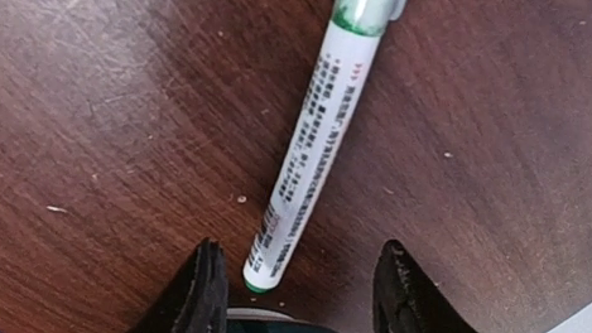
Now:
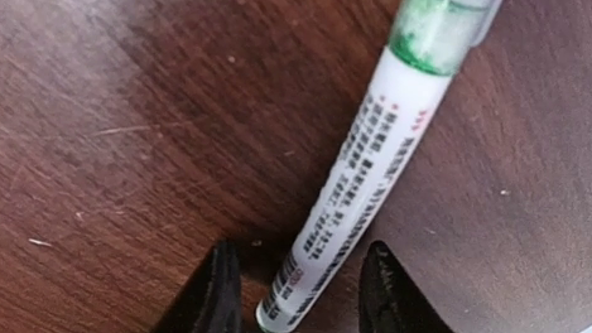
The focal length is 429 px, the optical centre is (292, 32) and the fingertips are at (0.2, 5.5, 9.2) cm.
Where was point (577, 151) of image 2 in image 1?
[510, 119]
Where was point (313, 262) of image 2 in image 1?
[287, 206]
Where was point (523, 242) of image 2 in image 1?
[476, 209]
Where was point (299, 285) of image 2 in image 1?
[277, 231]
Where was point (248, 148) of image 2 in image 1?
[233, 107]
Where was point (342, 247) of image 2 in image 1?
[309, 189]
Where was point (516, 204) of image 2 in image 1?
[462, 168]
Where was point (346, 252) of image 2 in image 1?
[314, 194]
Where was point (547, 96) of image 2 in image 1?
[470, 66]
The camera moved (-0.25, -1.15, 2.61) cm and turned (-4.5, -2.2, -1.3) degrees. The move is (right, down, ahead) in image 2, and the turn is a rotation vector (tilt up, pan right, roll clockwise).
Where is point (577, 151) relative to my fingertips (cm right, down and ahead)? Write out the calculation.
In image 1: (510, 119)
Lens distortion: too large to triangulate
Depth ~ 8.8 cm
Right of the camera ~ 7.1 cm
Down from the camera ~ 3.0 cm
Offset = (right, down, depth) - fingertips = (7.1, 3.0, 8.8) - (0.2, 5.5, 9.2) = (6.9, -2.5, -0.4) cm
Between the fingers? no
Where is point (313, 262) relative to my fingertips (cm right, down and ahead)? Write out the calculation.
In image 1: (287, 206)
Lens distortion: too large to triangulate
Depth ~ 8.0 cm
Right of the camera ~ 0.4 cm
Down from the camera ~ 4.8 cm
Offset = (right, down, depth) - fingertips = (0.4, 4.8, 8.0) - (0.2, 5.5, 9.2) = (0.2, -0.7, -1.2) cm
Between the fingers? maybe
